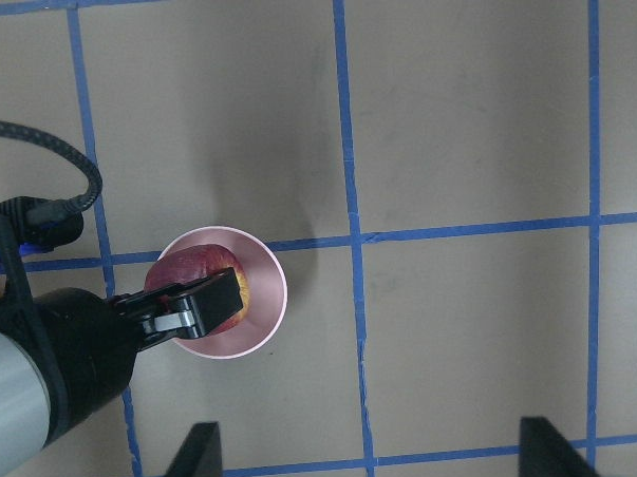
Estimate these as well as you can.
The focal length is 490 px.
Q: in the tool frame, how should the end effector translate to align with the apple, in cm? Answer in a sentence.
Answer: To face the apple head-on, the hand should translate 12.3 cm to the left and 2.8 cm up.
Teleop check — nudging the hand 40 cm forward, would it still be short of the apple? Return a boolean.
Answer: false
